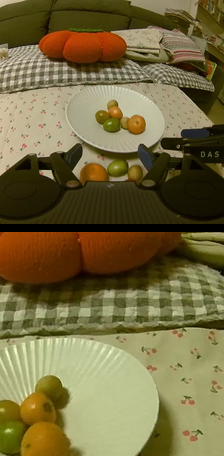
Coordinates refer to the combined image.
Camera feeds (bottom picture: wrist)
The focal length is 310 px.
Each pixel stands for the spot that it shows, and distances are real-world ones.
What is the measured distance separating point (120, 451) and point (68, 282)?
30.9cm

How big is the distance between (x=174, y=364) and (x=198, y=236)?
32.4 cm

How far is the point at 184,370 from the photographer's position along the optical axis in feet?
1.132

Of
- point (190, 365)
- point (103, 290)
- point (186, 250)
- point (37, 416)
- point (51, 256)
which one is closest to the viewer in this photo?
point (37, 416)

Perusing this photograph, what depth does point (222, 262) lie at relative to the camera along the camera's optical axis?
546 mm

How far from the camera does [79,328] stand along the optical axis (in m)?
0.408

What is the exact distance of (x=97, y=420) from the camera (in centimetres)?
26.2

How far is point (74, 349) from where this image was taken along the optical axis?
32.4 cm

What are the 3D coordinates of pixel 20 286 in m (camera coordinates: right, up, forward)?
(-0.135, 0.092, 0.459)

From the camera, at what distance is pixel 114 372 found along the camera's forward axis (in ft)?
0.958

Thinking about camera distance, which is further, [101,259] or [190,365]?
[101,259]

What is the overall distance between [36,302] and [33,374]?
5.92 inches

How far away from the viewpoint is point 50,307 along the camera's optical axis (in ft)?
1.405

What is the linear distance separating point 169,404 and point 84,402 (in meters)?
0.083

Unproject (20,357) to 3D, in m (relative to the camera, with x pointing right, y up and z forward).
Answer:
(-0.098, -0.013, 0.327)

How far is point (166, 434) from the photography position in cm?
26.0

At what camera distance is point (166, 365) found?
1.159 feet

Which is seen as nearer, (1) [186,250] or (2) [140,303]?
(2) [140,303]

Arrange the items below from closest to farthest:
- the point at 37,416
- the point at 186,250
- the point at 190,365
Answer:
the point at 37,416 → the point at 190,365 → the point at 186,250

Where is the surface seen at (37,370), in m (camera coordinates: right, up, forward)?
(-0.077, -0.027, 0.320)

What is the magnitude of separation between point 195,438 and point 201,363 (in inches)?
4.70

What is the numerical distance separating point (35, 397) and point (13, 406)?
2.4 cm

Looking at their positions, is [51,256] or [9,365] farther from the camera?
[51,256]
